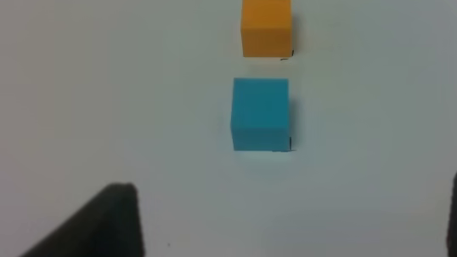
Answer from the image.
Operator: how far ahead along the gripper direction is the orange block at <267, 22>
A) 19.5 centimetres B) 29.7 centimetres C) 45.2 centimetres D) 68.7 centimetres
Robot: B)
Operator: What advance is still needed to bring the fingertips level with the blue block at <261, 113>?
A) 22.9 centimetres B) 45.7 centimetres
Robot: A)
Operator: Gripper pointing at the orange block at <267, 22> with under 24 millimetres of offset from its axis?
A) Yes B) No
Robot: B)
